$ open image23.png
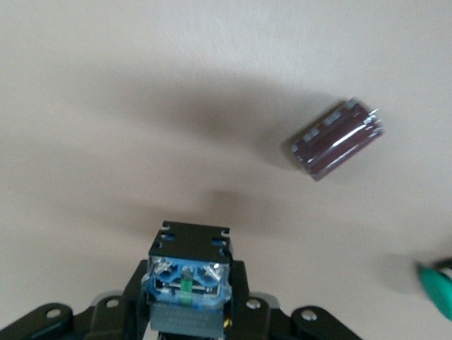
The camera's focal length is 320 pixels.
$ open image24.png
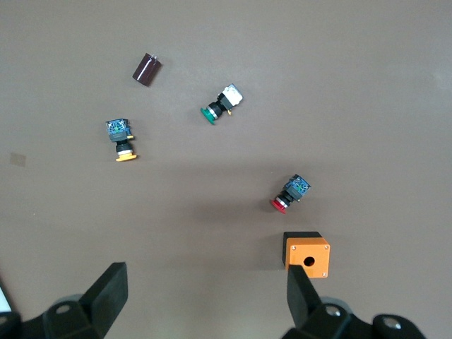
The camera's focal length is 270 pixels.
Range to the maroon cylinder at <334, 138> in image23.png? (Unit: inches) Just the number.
7.8

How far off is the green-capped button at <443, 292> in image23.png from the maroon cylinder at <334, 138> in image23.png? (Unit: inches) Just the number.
5.5

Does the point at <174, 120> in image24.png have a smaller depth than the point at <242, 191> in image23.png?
no

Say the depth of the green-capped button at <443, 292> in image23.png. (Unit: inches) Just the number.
9.0

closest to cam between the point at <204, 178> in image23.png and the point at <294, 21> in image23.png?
point at <294, 21> in image23.png

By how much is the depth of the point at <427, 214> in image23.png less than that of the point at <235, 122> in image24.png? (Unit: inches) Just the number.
11.9

